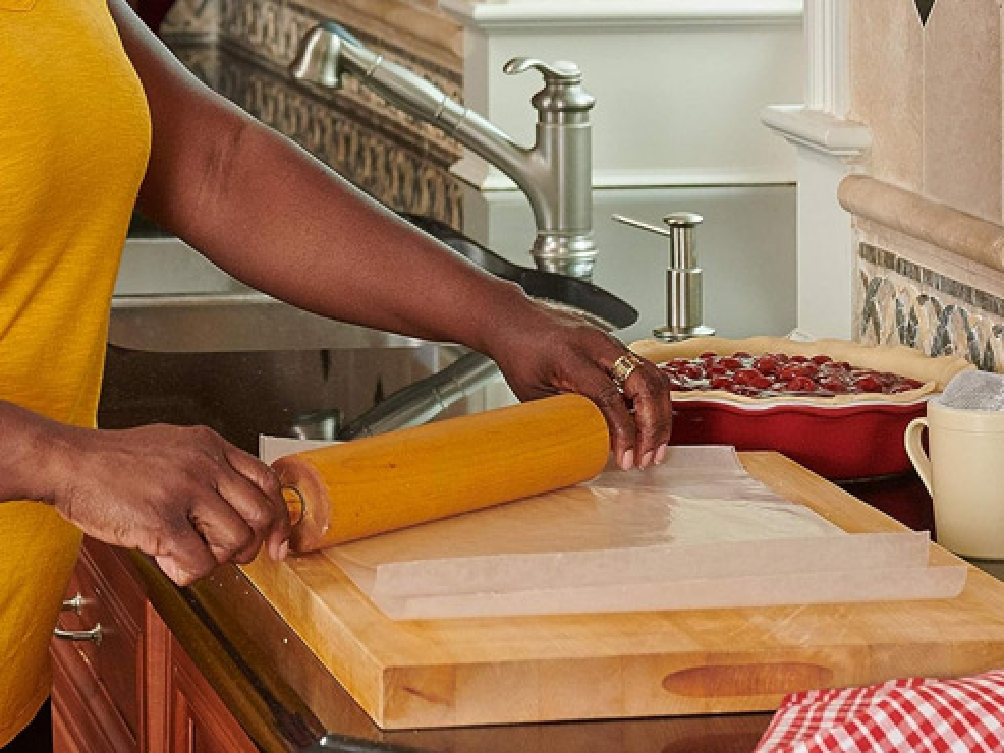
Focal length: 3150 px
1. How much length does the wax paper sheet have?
~0.47 m.
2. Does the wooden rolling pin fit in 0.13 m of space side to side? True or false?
True.
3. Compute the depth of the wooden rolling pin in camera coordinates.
~2.45 m.
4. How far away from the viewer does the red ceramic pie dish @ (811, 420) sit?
~2.73 m.
